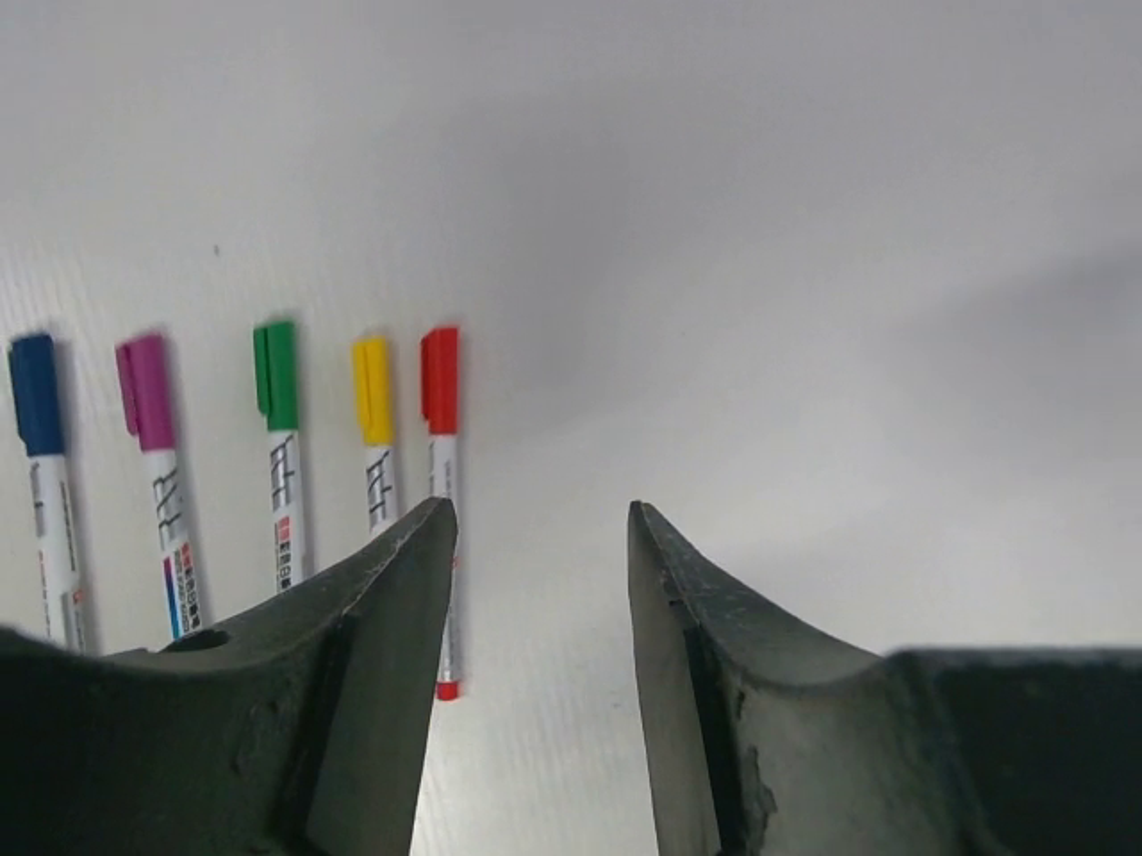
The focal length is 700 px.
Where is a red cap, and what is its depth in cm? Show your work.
Pixel: (441, 343)
Opposite edges: (439, 327), (439, 434)
Size in pixels = 434 − 327 = 107 px
Actual size ≈ 4.1 cm
Distance from the camera = focal length × actual size / size in pixels = 700 × 4.1 / 107 = 26.8 cm
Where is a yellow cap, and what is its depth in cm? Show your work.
Pixel: (370, 352)
Opposite edges: (368, 339), (376, 444)
Size in pixels = √((376 − 368)² + (444 − 339)²) = 105 px
Actual size ≈ 3.9 cm
Distance from the camera = focal length × actual size / size in pixels = 700 × 3.9 / 105 = 26.0 cm
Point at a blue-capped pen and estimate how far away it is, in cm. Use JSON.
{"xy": [29, 352], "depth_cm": 23.4}
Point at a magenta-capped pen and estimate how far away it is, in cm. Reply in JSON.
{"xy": [140, 357], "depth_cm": 24.1}
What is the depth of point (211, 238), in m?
0.256
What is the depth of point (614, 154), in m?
0.293
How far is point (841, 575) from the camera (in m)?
0.309
